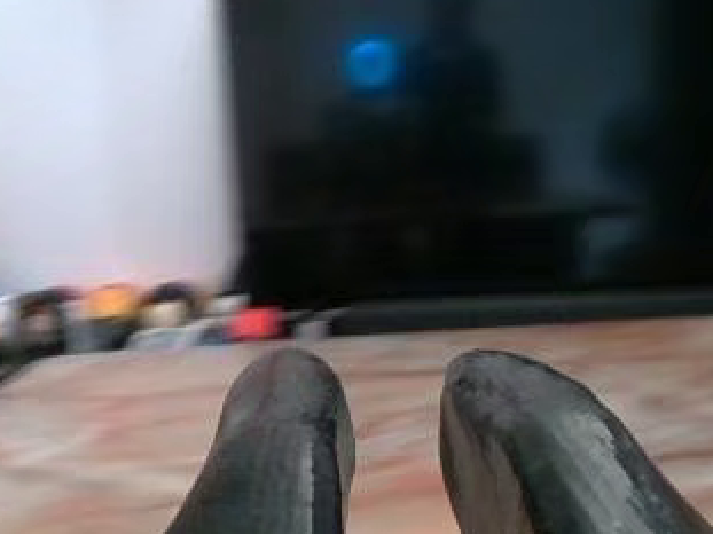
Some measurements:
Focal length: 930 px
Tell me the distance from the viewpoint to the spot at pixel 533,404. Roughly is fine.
~0.08 meters
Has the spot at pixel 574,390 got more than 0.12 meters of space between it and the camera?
No
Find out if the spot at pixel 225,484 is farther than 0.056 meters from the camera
Yes
